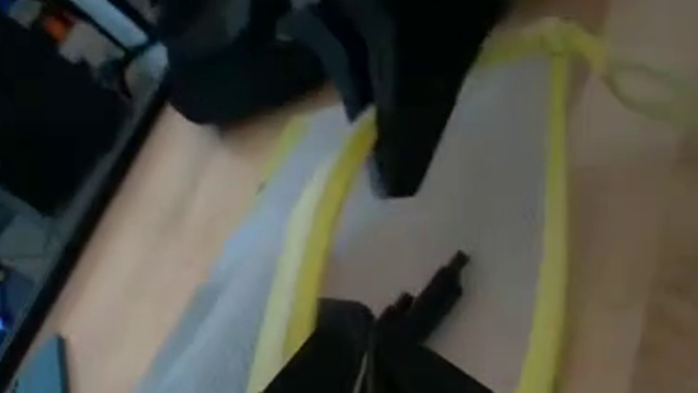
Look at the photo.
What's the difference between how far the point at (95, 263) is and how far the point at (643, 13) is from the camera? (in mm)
Something like 248mm.

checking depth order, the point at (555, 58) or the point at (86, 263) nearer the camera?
That's the point at (555, 58).

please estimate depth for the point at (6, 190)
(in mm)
Roughly 2701mm from the viewpoint.

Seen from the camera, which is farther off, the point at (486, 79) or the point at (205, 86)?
The more distant is the point at (205, 86).

